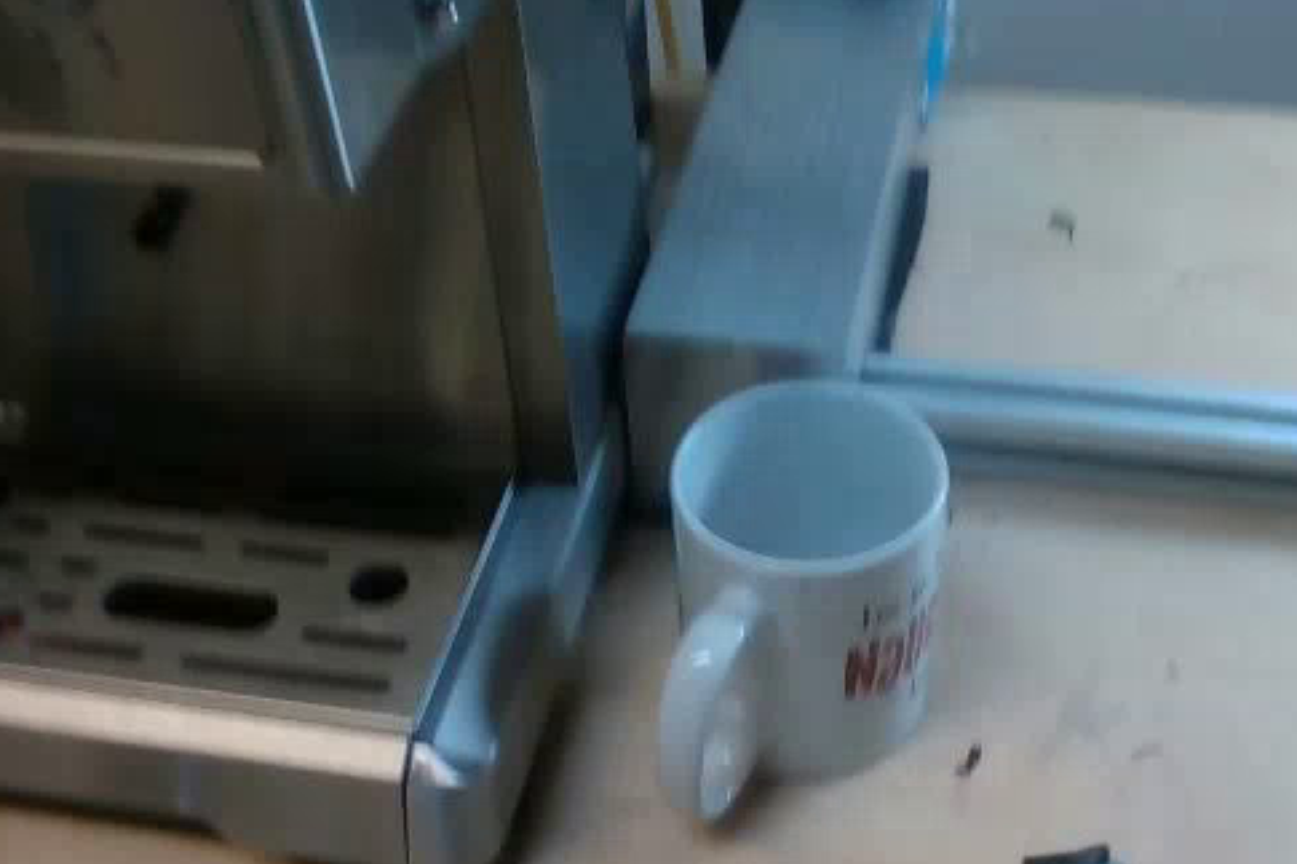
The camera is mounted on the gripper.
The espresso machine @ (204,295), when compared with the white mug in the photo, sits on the left.
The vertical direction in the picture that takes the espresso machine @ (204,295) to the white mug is down.
